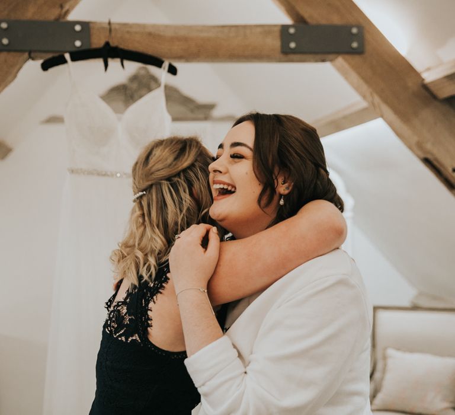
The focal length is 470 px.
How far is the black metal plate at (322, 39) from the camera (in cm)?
179.4
